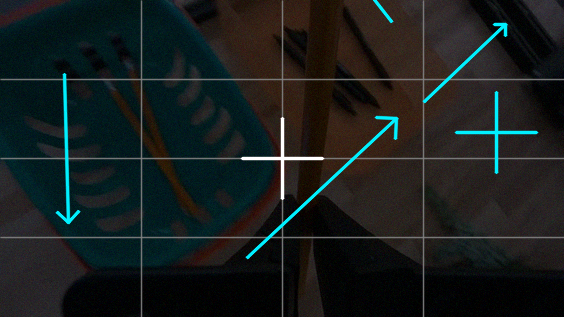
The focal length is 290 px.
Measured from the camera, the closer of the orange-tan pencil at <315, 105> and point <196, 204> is the orange-tan pencil at <315, 105>.
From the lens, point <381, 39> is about 16.1 inches away.
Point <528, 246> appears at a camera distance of 15.6 inches.
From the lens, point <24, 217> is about 10.5 inches away.
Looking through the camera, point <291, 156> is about 13.5 inches away.
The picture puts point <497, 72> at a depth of 17.8 inches.
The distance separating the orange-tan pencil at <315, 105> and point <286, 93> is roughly 10.4 inches.
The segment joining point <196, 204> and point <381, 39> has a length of 13.3 inches.
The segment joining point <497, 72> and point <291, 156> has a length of 14.8 inches.
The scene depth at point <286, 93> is 13.2 inches.
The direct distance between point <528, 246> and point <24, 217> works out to 23.8 inches.
